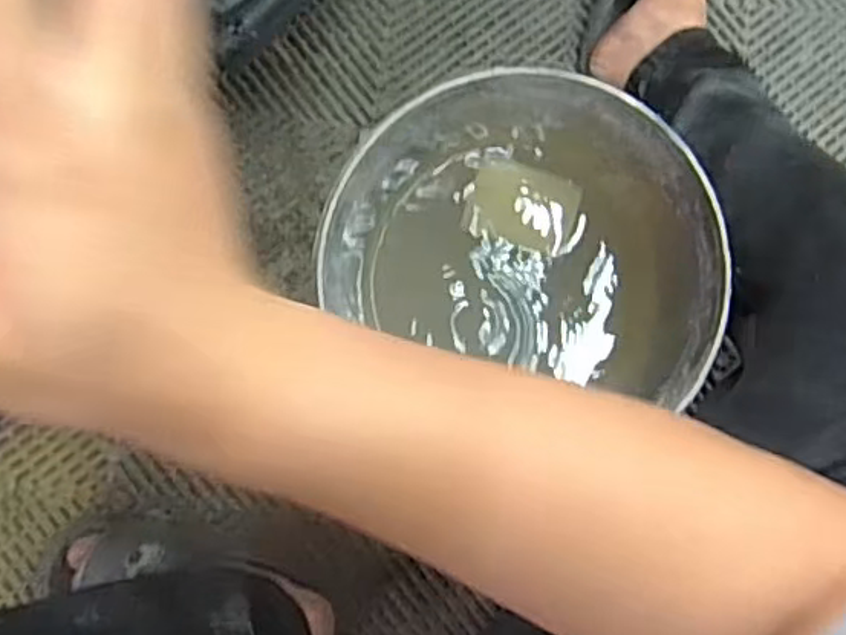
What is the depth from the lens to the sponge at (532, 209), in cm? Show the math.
Opposite edges: (467, 194), (583, 231)
True size parallel to the image plane ≈ 11.5 cm
Apparent size = sqrt((583 - 467)^2 + (231 - 194)^2) = 122 px
Focal length ≈ 870 px
Depth = focal length * true size / apparent size = 870 * 11.5 / 122 = 82.0 cm
